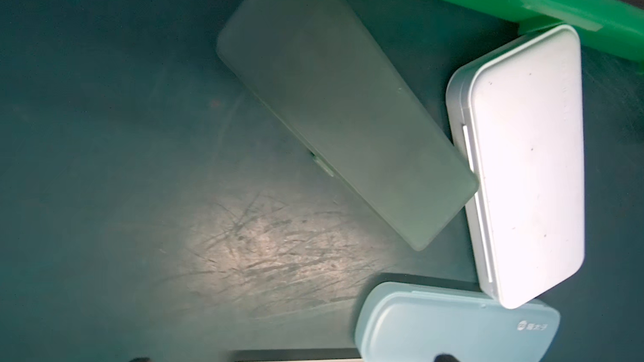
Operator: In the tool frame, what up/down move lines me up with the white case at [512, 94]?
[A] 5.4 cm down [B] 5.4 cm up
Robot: [B]
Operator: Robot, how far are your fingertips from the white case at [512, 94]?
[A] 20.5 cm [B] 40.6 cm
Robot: [A]
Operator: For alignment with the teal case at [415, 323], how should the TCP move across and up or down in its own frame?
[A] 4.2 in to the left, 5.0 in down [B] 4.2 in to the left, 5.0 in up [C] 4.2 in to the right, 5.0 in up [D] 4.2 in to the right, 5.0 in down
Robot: [D]
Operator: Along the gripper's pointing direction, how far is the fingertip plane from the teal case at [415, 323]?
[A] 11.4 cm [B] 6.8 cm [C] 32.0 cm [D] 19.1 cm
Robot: [A]
